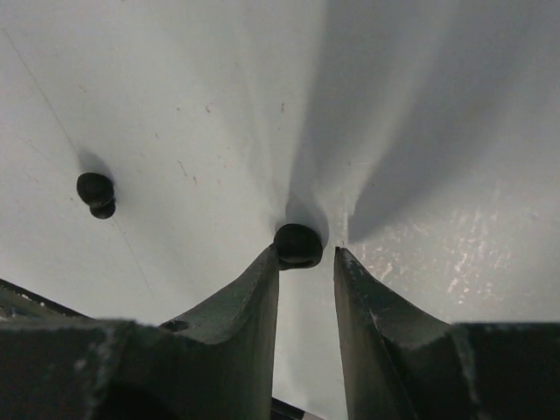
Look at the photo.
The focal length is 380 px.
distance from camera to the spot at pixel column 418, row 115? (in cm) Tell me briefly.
10.2 centimetres.
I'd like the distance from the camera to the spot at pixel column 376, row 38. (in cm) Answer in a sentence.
The camera is 9.4 centimetres from the spot at pixel column 376, row 38.
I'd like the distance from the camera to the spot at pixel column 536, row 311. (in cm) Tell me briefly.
Somewhere near 12.7 centimetres.
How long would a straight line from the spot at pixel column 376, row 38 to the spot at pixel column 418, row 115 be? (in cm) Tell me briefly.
About 2.4 centimetres.
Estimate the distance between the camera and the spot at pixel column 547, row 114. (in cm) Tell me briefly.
8.6 centimetres from the camera.
